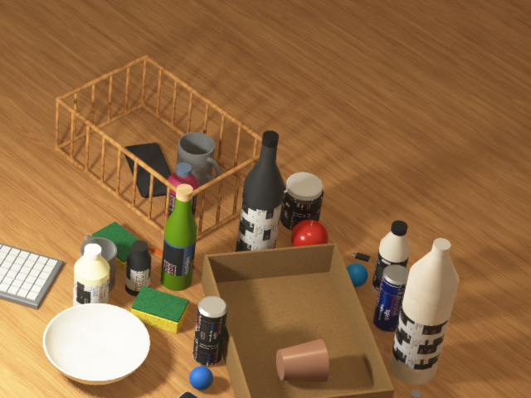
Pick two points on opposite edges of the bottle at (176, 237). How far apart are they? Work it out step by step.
Actual span ≈ 5.8 cm
Edge pixels: (165, 236), (196, 239)
Span in the image = √((196 - 165)² + (239 - 236)²) = 31 px
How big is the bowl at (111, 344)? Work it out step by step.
Actual span ≈ 18.8 cm
Edge pixels: (43, 344), (149, 344)
Span in the image = 149 - 43 = 106 px
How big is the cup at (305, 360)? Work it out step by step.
Actual span ≈ 9.3 cm
Edge pixels: (276, 360), (328, 360)
Span in the image = 328 - 276 = 52 px
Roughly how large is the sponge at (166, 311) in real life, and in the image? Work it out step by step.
Actual span ≈ 9.8 cm
Edge pixels: (134, 301), (185, 317)
Span in the image = √((185 - 134)² + (317 - 301)²) = 53 px
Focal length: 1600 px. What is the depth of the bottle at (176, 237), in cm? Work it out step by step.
Distance from the camera = focal length · actual span / span in the image = 1600 · 5.8 / 31 = 299.4 cm
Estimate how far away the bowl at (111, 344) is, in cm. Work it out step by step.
Distance from the camera = focal length · actual span / span in the image = 1600 · 18.8 / 106 = 283.8 cm
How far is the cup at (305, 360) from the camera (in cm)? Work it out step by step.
Distance from the camera = focal length · actual span / span in the image = 1600 · 9.3 / 52 = 286.2 cm
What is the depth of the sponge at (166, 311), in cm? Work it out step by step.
Distance from the camera = focal length · actual span / span in the image = 1600 · 9.8 / 53 = 295.8 cm
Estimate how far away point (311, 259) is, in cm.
307.5
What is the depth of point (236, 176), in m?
3.292
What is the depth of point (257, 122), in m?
3.443
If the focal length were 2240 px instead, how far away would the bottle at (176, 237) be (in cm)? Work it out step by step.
Distance from the camera = focal length · actual span / span in the image = 2240 · 5.8 / 31 = 419.1 cm
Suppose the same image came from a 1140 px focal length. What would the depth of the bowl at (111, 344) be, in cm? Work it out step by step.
Distance from the camera = focal length · actual span / span in the image = 1140 · 18.8 / 106 = 202.2 cm
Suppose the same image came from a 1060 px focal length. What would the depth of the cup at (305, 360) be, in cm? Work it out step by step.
Distance from the camera = focal length · actual span / span in the image = 1060 · 9.3 / 52 = 189.6 cm
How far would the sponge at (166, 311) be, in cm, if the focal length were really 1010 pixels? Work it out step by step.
Distance from the camera = focal length · actual span / span in the image = 1010 · 9.8 / 53 = 186.8 cm
